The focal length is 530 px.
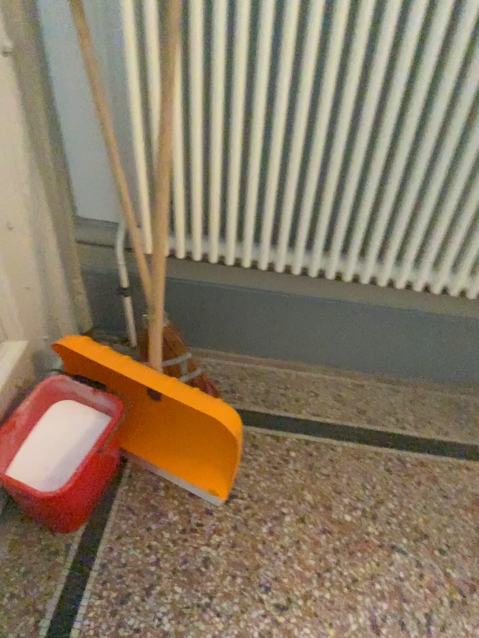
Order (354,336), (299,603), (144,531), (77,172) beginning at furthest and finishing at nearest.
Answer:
(354,336)
(77,172)
(144,531)
(299,603)

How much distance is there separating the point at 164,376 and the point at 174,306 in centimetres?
42

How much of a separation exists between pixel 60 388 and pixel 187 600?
60 centimetres

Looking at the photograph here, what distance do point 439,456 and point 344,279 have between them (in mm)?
592

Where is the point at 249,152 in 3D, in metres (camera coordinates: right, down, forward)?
(0.03, -0.37, 1.23)

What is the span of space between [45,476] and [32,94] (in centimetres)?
91

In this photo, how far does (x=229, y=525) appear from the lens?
136 centimetres

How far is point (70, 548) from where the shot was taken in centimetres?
130

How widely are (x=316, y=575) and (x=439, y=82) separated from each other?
114cm

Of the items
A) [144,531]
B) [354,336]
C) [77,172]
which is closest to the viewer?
[144,531]

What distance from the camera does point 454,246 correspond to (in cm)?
128

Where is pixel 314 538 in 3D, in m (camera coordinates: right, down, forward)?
(0.19, 0.58, 1.35)

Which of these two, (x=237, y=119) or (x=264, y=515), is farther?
(x=264, y=515)

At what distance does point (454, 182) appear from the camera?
3.93ft

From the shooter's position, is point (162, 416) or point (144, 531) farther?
point (162, 416)

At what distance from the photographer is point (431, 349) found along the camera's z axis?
1.63 meters

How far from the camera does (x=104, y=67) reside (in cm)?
123

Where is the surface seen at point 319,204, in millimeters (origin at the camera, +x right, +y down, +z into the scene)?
(200, -267, 1308)

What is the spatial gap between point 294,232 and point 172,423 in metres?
0.61

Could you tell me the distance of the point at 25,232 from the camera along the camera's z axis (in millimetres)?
1314

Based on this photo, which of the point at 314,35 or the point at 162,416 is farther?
the point at 162,416

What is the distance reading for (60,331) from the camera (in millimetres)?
1584

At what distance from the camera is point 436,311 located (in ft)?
4.98
